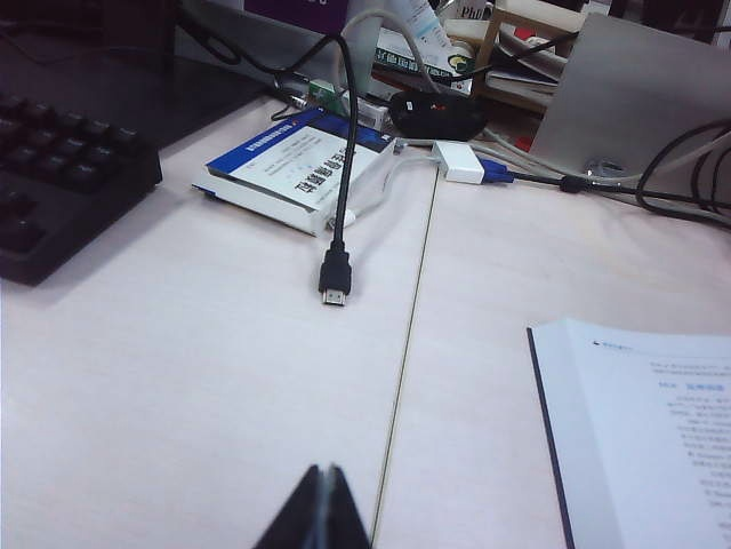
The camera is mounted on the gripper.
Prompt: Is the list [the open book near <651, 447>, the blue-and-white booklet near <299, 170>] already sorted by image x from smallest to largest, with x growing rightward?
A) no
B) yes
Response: A

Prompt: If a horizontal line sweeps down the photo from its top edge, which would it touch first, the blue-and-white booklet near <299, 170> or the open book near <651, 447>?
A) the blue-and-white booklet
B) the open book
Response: A

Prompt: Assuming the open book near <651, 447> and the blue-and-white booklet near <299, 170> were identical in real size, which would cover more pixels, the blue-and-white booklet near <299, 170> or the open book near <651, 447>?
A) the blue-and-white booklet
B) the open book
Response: B

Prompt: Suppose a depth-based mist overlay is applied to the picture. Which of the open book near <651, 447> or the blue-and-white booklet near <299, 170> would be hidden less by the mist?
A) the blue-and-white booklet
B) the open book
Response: B

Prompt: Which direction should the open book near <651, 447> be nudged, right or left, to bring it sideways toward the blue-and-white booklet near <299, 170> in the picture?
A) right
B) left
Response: B

